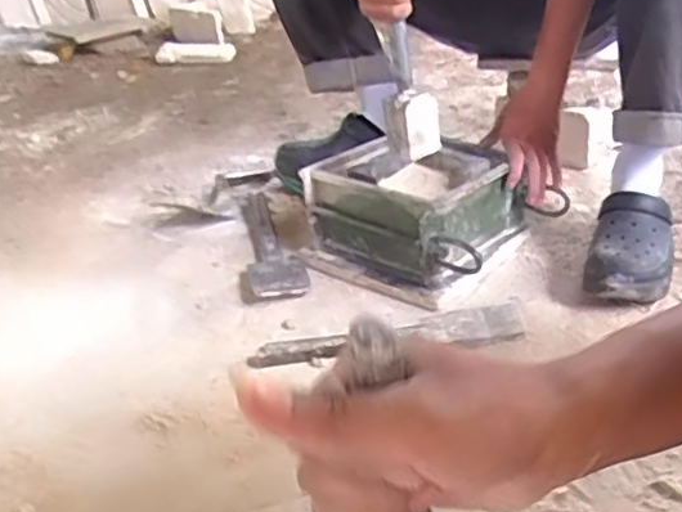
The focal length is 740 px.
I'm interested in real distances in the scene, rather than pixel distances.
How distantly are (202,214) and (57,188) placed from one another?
0.363m

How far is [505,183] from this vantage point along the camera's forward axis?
1.038 metres

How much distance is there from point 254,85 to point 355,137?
630 mm

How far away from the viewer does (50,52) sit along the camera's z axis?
2.083 m

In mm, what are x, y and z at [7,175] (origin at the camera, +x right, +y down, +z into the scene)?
(-582, -132, 1500)

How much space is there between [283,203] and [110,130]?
0.542m

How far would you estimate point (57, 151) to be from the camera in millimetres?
1572

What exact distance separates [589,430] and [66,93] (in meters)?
1.802

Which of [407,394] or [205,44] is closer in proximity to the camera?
[407,394]

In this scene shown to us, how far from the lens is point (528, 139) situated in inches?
41.02

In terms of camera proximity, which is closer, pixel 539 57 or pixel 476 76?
pixel 539 57

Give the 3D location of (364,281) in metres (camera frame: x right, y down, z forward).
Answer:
(0.036, 0.036, 1.032)

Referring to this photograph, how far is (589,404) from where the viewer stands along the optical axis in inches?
10.56

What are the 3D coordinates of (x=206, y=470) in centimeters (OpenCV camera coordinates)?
(-13.4, 22.0, 77.1)

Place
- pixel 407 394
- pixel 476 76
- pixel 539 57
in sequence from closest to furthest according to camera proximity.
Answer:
pixel 407 394 → pixel 539 57 → pixel 476 76

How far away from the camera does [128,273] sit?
1111 mm

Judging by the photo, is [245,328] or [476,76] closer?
[245,328]

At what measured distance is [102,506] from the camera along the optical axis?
0.750 metres

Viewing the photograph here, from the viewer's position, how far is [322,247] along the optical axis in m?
1.080

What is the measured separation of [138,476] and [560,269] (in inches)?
23.81

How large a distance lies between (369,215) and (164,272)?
31.0cm

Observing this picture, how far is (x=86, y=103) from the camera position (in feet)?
5.946

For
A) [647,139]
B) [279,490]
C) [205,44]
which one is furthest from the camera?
[205,44]
